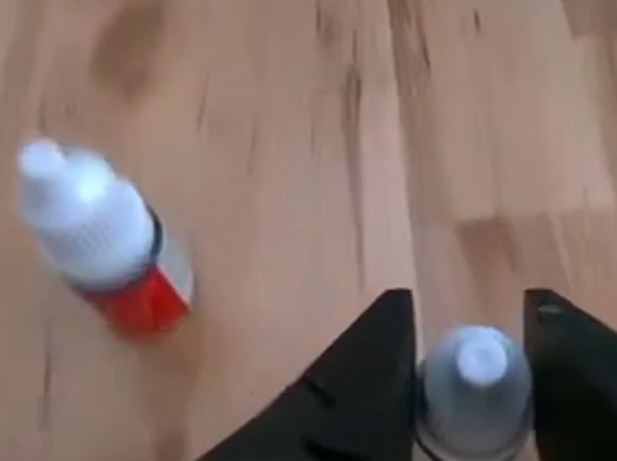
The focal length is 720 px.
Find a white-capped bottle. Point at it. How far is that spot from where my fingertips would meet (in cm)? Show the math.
Where the fingertips would meet: pixel (474, 319), depth ~ 10.9 cm
White-capped bottle: pixel (110, 246), depth ~ 11.3 cm
Forward = object depth - fingertip depth = 11.3 - 10.9 = 0.4 cm
Right of the fingertips ~ -5.7 cm
Down from the fingertips ~ -1.1 cm
Total distance = sqrt(forward**2 + right**2 + down**2) = sqrt(0.4**2 + (-5.7)**2 + (-1.1)**2) = 5.8 cm
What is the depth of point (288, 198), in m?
0.154
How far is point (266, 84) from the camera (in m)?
0.170
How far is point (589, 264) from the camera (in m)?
0.145
